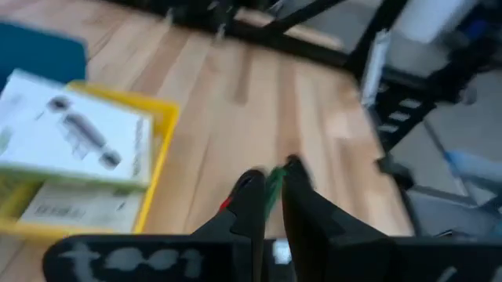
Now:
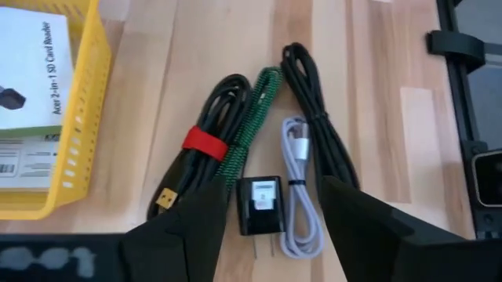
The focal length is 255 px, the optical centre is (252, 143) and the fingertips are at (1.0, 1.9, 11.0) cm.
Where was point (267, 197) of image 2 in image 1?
[284, 254]
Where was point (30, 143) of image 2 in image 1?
[102, 197]
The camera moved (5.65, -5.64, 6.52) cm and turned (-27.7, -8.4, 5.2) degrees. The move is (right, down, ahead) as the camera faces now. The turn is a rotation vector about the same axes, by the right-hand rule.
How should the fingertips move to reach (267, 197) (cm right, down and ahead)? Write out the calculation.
Same point in image 1: (284, 254)
Lens distortion: small
With the camera's turn undone = (284, 254) rotated by (27.7, 8.4, -5.2) degrees = (323, 121)
Disparity in y = 121 - 197 = -76 px
Pixels from centre = 121 - 143 = -22 px
Depth = (focal length * move down - pixels from centre * move ahead) / disparity = (255 * (-5.64) - (-22) * 6.52) / (-76) = (-1438.2 - (-143.44)) / (-76) = -1294.76 / (-76) = 17.0 cm
Right of the camera = (x - centre x) * depth / focal length = (267 - 252) * 17.0 / 255 = 1.0 cm
Down from the camera = (y - centre y) * depth / focal length = (197 - 143) * 17.0 / 255 = 3.6 cm
From the fingertips = (right, down, depth) - fingertips = (1.0, 3.6, 17.0) - (1.0, 1.9, 11.0) = (0.0, 1.7, 6.0) cm
Between the fingers? no
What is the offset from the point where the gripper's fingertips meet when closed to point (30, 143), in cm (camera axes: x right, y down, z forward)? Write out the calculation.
Same point in image 1: (102, 197)
Lens distortion: small
With the camera's turn undone = (102, 197) rotated by (27.7, 8.4, -5.2) degrees = (148, 83)
Disparity in x = 148 - 30 = 118 px
Pixels from centre = 148 - 252 = -104 px
Depth = (focal length * move right - pixels from centre * move ahead) / disparity = (255 * 5.65 - (-104) * 6.52) / 118 = (1440.75 - (-678.08)) / 118 = 2118.83 / 118 = 18.0 cm
Right of the camera ≈ -15.9 cm
Down from the camera ≈ 0.1 cm
From the fingertips = (right, down, depth) - fingertips = (-15.9, 0.1, 18.0) - (1.0, 1.9, 11.0) = (-16.9, -1.8, 7.0) cm
Between the fingers? no
